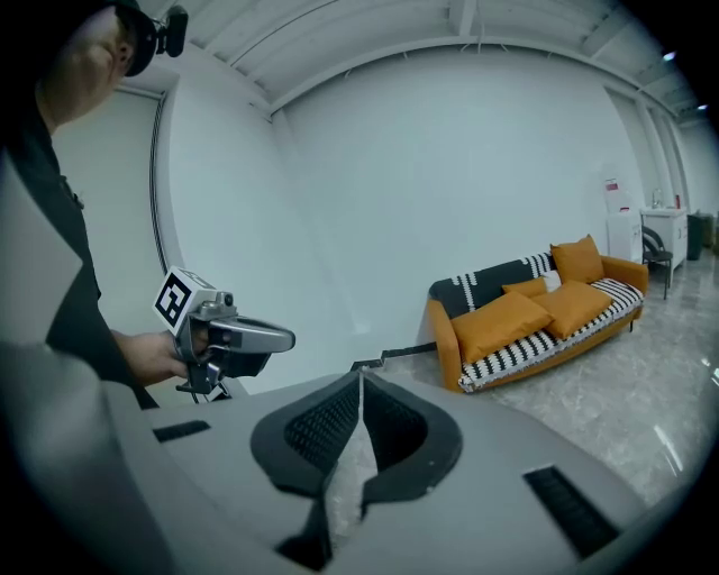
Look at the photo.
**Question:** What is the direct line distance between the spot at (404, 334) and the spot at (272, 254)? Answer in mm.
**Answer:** 1248

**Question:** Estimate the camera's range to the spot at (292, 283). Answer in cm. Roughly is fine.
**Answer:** 113

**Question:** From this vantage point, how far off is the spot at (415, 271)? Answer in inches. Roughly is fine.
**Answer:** 52

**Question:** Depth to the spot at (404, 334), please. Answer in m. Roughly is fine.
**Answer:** 1.47

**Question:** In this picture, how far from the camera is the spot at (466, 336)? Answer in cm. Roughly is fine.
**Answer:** 79

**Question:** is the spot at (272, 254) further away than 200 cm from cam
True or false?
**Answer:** False.

